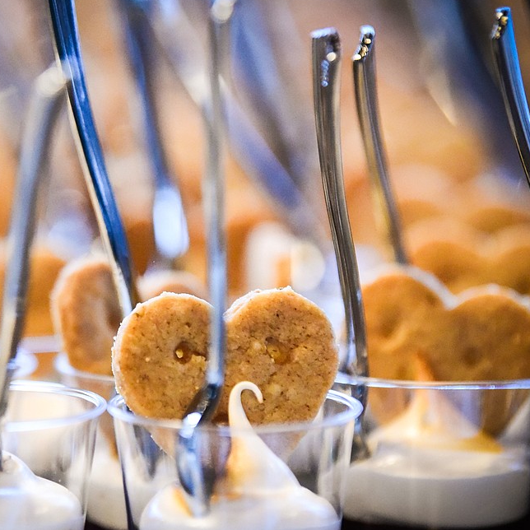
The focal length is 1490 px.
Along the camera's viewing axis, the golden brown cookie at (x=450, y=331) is 353 mm out.
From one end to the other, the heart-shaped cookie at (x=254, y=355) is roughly 45 mm.
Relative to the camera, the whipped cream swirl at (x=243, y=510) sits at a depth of 290 mm.
